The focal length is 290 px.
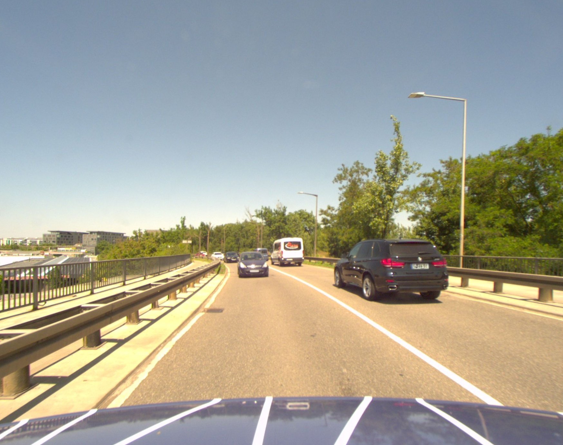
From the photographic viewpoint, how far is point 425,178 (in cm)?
2740

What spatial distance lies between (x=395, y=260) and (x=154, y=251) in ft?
181

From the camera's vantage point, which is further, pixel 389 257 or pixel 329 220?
pixel 329 220

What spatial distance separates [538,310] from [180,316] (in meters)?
8.52

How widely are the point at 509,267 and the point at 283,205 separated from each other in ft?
109

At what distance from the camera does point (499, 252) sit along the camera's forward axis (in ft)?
44.1

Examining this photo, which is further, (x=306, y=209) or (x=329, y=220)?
(x=306, y=209)

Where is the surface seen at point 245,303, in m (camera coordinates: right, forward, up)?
(-1.10, 8.66, -2.47)

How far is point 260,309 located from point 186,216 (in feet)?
225

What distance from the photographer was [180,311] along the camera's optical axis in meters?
7.21

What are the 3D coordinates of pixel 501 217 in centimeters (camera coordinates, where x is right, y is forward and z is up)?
(1079, 1495, 18)

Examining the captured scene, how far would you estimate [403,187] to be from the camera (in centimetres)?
2306

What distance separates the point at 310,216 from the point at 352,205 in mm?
42550

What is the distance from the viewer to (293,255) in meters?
24.3

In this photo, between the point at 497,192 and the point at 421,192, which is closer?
the point at 497,192

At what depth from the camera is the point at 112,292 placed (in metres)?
9.72

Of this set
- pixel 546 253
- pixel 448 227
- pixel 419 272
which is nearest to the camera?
pixel 419 272

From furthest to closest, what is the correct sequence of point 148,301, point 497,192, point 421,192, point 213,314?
point 421,192, point 497,192, point 213,314, point 148,301

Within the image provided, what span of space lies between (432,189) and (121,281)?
22.4 m

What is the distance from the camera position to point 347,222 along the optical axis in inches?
1326

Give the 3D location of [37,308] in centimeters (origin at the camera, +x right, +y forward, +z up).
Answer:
(-597, 676, -208)

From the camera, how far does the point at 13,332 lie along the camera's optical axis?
5018 mm

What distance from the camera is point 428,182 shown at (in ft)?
80.3
